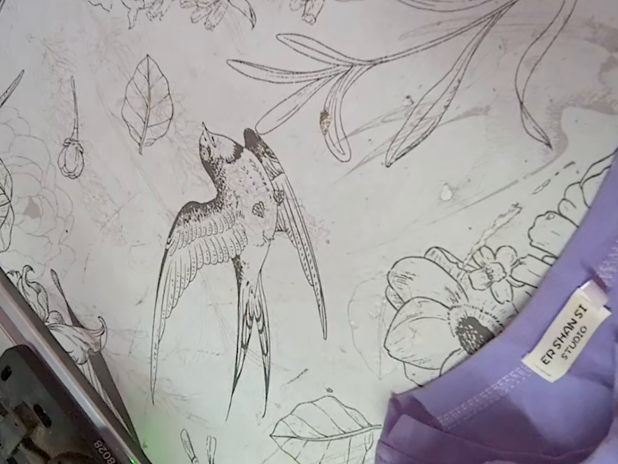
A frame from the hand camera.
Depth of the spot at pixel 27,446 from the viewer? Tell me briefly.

The spot at pixel 27,446 sits 30.7 centimetres from the camera.

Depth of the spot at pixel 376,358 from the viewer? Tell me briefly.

The spot at pixel 376,358 sits 27.1 centimetres from the camera.

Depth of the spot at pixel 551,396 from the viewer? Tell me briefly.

The spot at pixel 551,396 sits 24.8 centimetres from the camera.

